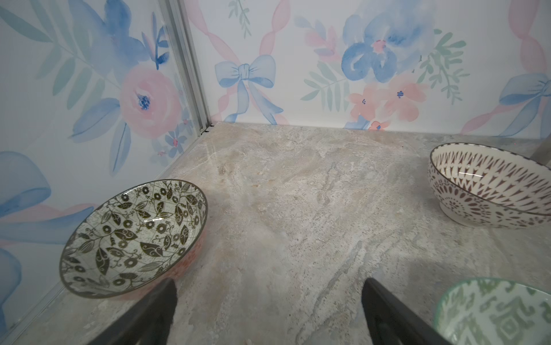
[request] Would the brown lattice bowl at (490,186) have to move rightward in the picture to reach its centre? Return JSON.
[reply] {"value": "no"}
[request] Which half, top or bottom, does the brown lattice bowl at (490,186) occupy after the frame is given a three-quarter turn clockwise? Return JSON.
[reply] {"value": "top"}
